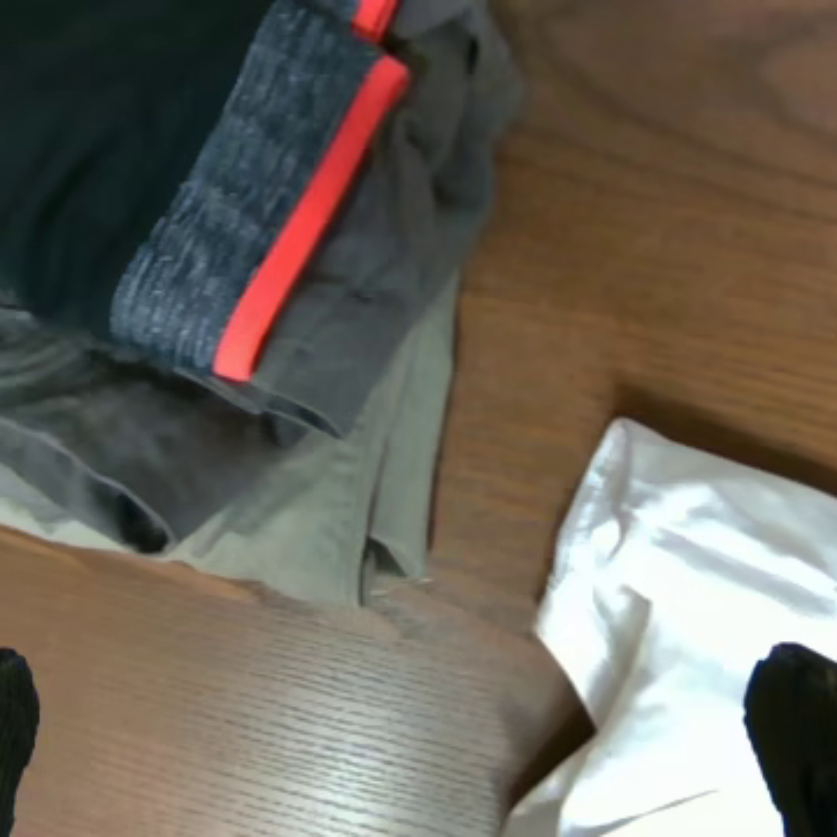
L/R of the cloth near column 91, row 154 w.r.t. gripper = left
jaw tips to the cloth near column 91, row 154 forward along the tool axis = 16.8 centimeters
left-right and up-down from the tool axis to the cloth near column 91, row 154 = 9.1 centimeters left, 4.4 centimeters up
